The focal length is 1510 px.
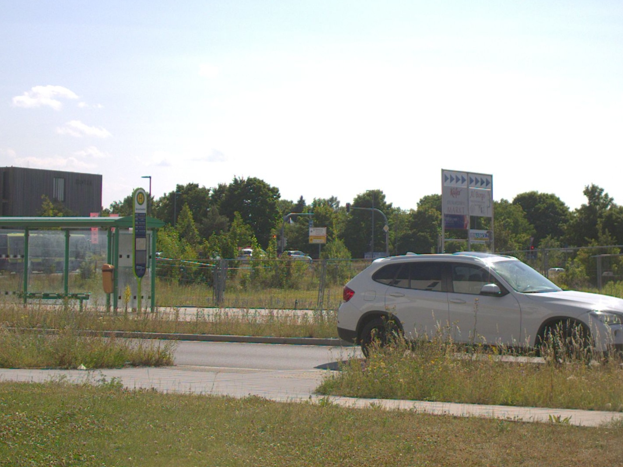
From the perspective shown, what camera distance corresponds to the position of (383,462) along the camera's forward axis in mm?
9279

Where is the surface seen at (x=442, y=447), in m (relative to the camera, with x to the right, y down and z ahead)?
(0.88, 1.42, 10.07)

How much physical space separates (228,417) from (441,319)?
963 centimetres

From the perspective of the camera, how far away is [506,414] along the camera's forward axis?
525 inches

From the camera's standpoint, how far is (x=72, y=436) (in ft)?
33.0

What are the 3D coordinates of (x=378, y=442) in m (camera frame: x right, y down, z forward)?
(0.46, 1.41, 10.30)

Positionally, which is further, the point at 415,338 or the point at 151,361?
the point at 151,361

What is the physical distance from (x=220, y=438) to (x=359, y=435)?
1.06 metres

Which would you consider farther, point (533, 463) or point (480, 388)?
point (480, 388)

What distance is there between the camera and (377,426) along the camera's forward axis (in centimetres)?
1095

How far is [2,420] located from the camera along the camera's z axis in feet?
35.1

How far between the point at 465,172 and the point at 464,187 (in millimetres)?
314

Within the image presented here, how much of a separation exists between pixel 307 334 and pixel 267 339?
69 cm

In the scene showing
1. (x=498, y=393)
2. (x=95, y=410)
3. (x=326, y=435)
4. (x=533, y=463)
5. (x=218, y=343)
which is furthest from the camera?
(x=218, y=343)

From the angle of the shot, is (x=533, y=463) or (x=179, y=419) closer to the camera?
(x=533, y=463)

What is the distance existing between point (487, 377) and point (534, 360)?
2.01 meters

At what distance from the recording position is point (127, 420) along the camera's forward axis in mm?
10929

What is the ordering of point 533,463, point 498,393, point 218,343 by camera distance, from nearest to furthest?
point 533,463
point 498,393
point 218,343

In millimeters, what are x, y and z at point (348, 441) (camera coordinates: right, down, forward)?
(248, 1393, 10186)

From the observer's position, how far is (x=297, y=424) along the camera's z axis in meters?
11.0

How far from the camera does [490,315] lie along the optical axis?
66.5 ft

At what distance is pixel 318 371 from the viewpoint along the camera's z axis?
769 inches

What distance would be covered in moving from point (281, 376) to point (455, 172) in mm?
14153
